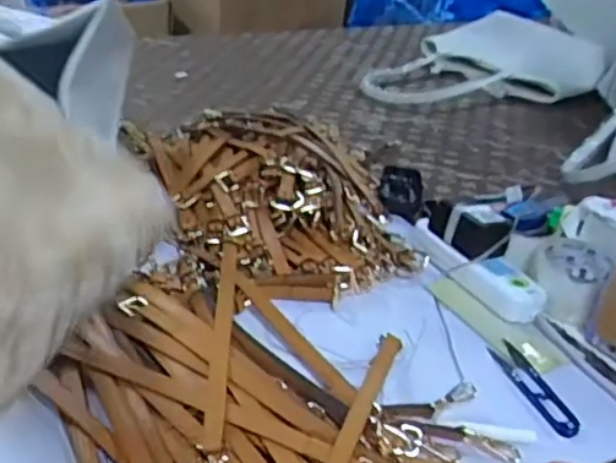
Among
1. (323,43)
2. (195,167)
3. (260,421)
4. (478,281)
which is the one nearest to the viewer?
(260,421)

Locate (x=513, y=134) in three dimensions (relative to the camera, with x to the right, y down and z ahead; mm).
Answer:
(351, -166, 1233)

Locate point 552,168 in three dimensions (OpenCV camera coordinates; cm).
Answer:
(37.2, -9.6, 110.0)

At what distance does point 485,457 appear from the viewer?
21.42 inches

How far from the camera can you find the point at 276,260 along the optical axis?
736 mm

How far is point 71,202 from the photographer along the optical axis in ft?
0.88

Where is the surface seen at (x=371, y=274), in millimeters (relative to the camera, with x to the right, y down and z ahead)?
(66, 45, 739)

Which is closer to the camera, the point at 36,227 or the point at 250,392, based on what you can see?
the point at 36,227

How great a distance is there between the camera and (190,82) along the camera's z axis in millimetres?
1213

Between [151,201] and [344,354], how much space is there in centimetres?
38.5

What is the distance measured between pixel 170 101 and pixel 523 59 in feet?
2.23

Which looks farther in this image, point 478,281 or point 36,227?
point 478,281

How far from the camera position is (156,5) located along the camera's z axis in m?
2.55

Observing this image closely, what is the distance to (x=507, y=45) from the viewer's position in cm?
142.2

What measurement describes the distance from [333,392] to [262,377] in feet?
0.20

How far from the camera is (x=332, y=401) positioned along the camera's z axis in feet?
1.79

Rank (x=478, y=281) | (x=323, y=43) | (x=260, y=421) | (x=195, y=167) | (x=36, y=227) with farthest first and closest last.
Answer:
(x=323, y=43) → (x=195, y=167) → (x=478, y=281) → (x=260, y=421) → (x=36, y=227)

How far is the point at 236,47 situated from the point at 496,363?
3.414ft

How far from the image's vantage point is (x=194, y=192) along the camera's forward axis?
0.81 meters

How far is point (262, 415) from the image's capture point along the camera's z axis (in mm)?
527

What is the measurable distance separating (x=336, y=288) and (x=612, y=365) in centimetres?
26.1

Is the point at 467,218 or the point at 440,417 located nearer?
the point at 440,417

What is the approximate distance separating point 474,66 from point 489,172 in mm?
473
